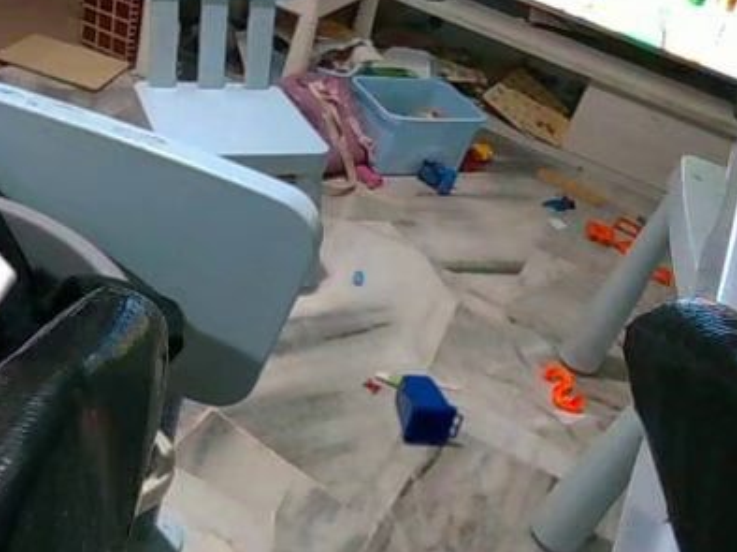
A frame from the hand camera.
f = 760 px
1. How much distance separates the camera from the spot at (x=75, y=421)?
7.0 cm
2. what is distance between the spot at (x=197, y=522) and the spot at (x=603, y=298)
79.8 cm
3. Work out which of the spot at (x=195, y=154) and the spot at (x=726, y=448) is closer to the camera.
The spot at (x=726, y=448)
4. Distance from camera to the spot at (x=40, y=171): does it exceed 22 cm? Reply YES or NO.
YES
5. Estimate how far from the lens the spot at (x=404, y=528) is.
108.4 cm
